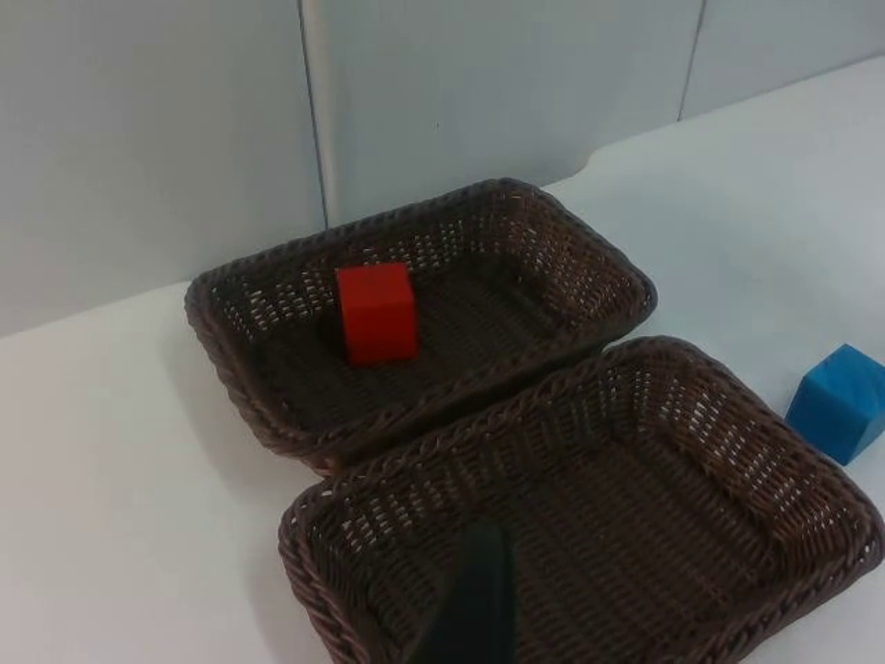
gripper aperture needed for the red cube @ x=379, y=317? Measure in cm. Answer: 4.9
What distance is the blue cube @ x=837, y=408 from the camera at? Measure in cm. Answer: 54.7
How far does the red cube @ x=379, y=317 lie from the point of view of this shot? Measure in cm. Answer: 57.4
